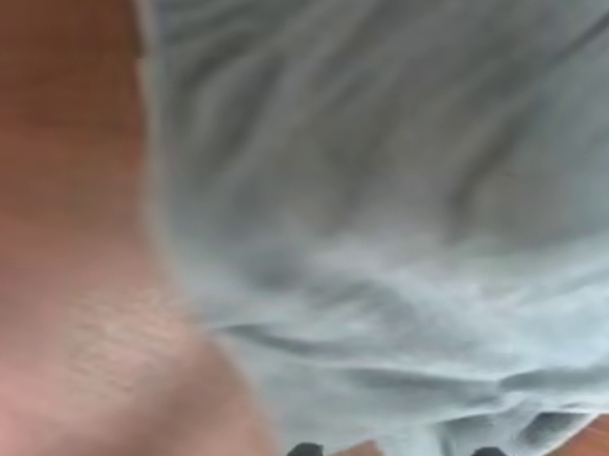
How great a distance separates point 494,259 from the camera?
0.193 m

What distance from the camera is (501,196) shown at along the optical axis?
0.192m

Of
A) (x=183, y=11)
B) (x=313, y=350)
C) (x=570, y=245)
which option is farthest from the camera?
(x=183, y=11)

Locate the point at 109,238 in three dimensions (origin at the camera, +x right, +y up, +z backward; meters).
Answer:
(-0.097, -0.006, -0.312)

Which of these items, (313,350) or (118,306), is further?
(118,306)

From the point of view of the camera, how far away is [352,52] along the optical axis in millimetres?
222

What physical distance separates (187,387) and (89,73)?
0.530ft

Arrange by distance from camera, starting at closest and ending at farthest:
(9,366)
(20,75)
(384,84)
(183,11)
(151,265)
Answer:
(384,84) < (183,11) < (151,265) < (20,75) < (9,366)

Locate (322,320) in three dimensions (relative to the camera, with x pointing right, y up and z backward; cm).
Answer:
(0.8, -3.9, -24.0)

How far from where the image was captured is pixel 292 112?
240 mm

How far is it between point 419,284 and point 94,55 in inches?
7.80

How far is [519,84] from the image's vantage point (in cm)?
18.7

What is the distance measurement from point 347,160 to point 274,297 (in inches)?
2.70

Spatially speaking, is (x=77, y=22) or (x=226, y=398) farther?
(x=77, y=22)

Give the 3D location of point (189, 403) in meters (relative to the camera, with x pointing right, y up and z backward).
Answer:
(-0.056, -0.088, -0.294)

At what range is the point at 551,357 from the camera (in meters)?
0.189

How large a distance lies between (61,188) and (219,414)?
0.481 feet

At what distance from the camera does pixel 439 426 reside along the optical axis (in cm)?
21.6

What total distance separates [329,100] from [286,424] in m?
0.143

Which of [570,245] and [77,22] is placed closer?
[570,245]

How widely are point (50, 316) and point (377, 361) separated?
208 mm

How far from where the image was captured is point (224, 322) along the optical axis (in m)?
0.274

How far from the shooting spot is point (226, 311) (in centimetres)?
27.2
